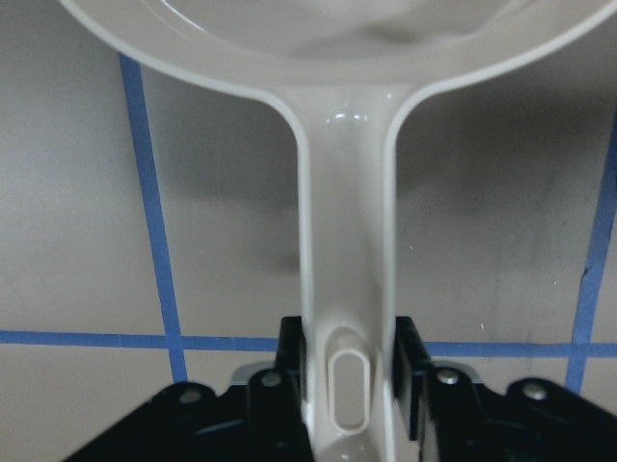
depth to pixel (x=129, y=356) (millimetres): 278
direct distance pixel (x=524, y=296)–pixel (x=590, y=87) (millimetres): 111
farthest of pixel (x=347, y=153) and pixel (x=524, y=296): pixel (x=524, y=296)
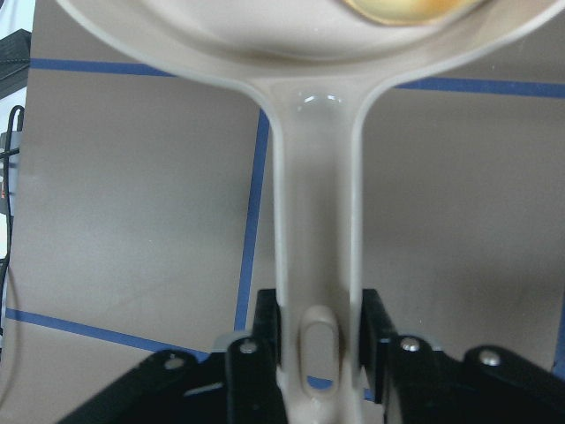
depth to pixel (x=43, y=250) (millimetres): 375
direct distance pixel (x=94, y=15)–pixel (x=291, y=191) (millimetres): 101
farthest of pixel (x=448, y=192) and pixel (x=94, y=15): pixel (x=448, y=192)
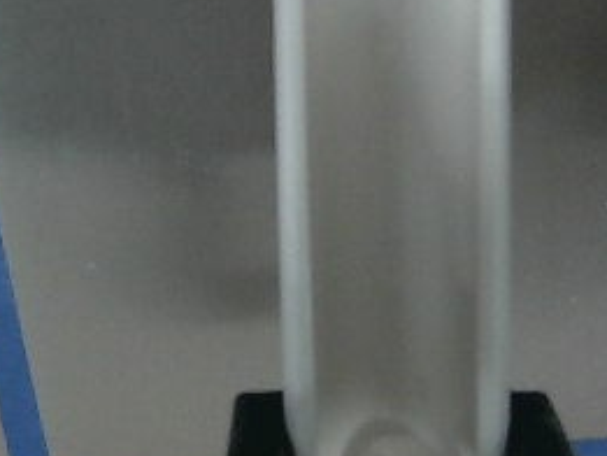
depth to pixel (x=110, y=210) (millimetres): 240
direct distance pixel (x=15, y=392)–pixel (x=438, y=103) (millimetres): 140
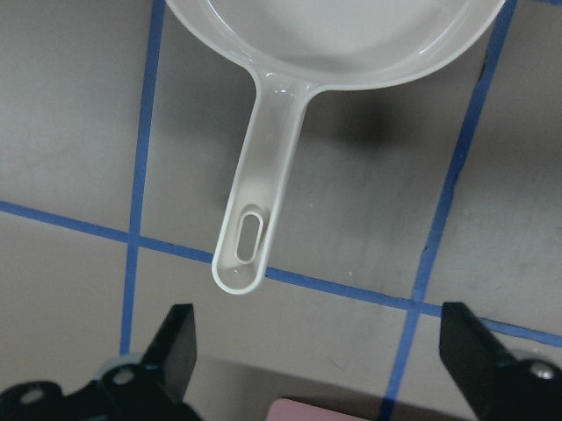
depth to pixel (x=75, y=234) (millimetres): 349
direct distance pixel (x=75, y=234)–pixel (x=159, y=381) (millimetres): 286
